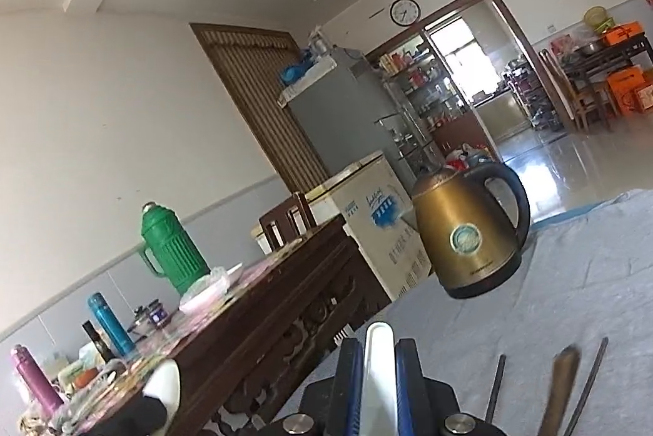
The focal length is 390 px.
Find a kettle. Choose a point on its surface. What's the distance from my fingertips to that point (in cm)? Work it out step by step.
Where the fingertips would meet: pixel (375, 355), depth ≈ 12.9 cm
Kettle: pixel (472, 243), depth ≈ 60.4 cm
Forward = object depth − fingertip depth = 60.4 − 12.9 = 47.5 cm
Right of the fingertips ≈ 15.9 cm
Down from the fingertips ≈ -4.5 cm
Straight-line distance = √(forward² + right² + down²) = √(47.5² + 15.9² + (-4.5)²) = 50.3 cm
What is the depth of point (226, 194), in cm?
214.0
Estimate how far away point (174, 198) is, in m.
1.807
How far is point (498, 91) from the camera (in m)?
4.187
